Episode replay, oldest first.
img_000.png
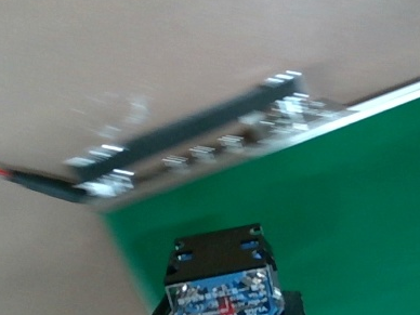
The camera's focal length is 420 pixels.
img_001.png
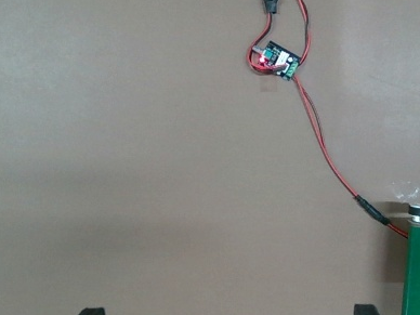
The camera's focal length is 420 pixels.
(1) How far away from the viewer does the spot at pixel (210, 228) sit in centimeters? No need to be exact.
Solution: ~60 centimetres.
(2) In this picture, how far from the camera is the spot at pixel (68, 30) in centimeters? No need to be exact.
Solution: ~59 centimetres.
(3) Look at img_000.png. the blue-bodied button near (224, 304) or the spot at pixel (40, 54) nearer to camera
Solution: The blue-bodied button near (224, 304).
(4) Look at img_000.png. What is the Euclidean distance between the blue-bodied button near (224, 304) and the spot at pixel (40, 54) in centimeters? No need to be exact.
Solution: ~19 centimetres.
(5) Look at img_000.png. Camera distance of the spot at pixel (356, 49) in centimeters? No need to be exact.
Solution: ~26 centimetres.
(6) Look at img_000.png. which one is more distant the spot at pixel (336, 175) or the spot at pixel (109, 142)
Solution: The spot at pixel (109, 142).
